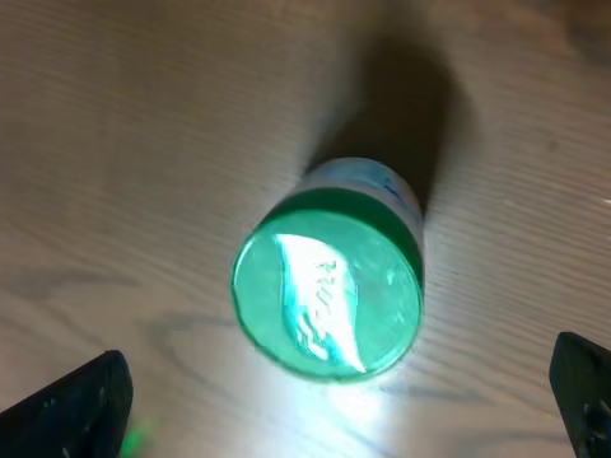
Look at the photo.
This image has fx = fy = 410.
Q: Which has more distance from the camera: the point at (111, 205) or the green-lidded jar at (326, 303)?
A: the point at (111, 205)
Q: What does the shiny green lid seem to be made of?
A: The lid seems to be made of plastic.
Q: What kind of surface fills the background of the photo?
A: A brown wood-grain surface
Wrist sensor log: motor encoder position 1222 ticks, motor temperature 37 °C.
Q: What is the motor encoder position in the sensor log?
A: The motor encoder position is 1222 ticks.
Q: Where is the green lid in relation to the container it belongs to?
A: The green lid is on top of the container.
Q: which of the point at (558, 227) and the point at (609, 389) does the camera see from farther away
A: the point at (558, 227)
